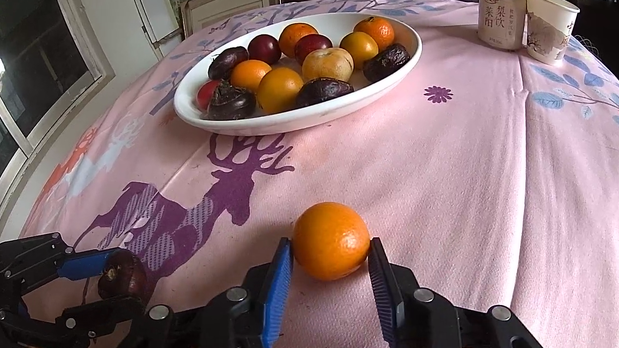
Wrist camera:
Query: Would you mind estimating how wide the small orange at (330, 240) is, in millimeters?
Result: I'd estimate 34 mm.
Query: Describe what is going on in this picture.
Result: A gripper with black and blue fingers is at an orange fruit on a table, while another gripper at the left is by a small dark, round item. Behind them is a white oval dish of assorted fruit and dark round items, with two cups or cans near the top right corner.
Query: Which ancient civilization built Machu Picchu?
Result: The Inca
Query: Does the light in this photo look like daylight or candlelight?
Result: Daylight
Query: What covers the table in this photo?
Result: It is covered with a pink tablecloth decorated with deer and leaf patterns.
